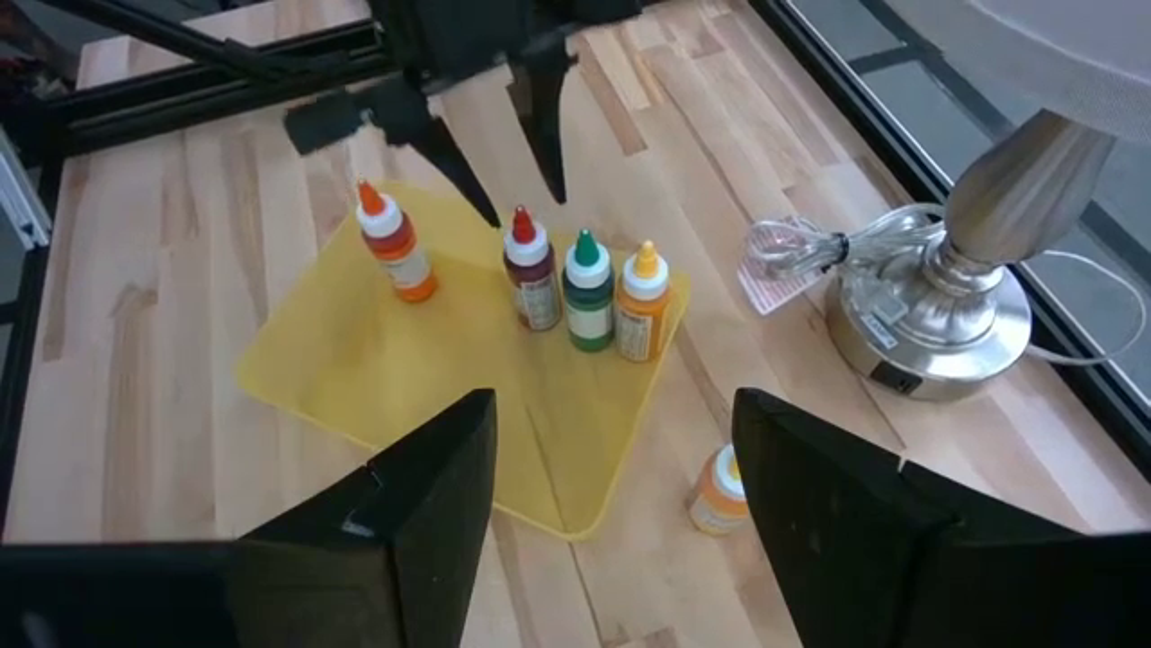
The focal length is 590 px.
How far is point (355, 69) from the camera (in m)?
0.595
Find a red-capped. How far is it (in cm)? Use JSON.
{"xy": [527, 270], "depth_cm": 38.0}
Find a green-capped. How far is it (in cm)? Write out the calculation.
Pixel: (588, 290)
Endpoints: (563, 290), (612, 290)
Span in pixels = 612 - 563 = 49 px
Real span ~ 3.1 cm
Distance from the camera = focal length * real span / span in pixels = 590 * 3.1 / 49 = 37.3 cm
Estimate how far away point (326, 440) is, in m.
0.414
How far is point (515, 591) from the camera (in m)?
0.359
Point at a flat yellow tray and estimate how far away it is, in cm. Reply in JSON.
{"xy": [410, 366], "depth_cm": 43.9}
